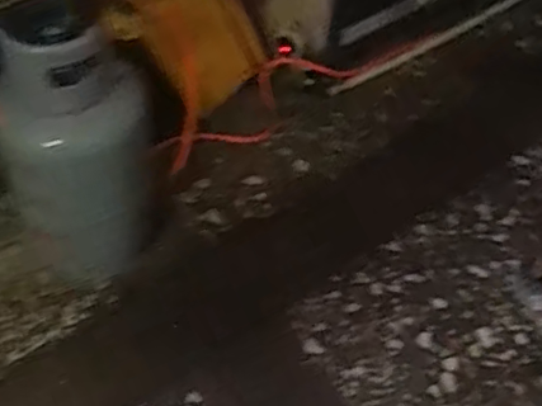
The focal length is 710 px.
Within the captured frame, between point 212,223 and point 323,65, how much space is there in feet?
1.920

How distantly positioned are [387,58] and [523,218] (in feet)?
2.128

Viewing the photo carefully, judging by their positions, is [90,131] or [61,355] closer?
[90,131]

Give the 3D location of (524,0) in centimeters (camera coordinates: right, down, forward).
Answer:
(83.2, -66.4, 236.0)

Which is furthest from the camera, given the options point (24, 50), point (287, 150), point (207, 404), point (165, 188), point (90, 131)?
point (287, 150)

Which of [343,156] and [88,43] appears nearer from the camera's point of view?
[88,43]

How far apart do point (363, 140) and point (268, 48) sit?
35.9 centimetres

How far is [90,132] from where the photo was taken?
1.240 metres

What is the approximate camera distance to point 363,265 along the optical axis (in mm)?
1671

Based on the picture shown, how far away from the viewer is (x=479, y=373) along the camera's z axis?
4.954 feet

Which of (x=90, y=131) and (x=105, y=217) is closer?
(x=90, y=131)

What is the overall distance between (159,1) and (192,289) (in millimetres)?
659

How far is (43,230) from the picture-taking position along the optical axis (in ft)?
5.232

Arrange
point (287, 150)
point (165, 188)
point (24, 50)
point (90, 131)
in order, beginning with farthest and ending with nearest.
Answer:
1. point (287, 150)
2. point (165, 188)
3. point (90, 131)
4. point (24, 50)

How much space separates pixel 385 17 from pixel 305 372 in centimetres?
105.1

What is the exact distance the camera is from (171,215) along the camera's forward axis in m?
1.682

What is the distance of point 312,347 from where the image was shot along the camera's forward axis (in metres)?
1.536

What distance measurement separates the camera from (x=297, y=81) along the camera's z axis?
1892mm

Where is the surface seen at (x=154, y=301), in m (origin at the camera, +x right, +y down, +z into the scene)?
(-0.262, 0.220, 1.579)

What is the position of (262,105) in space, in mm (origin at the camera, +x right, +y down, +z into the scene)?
(-23, -251, 1837)

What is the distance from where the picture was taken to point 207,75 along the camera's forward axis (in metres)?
1.900

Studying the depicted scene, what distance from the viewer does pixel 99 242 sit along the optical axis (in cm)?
158.2

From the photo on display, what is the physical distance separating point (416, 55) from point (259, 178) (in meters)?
0.707
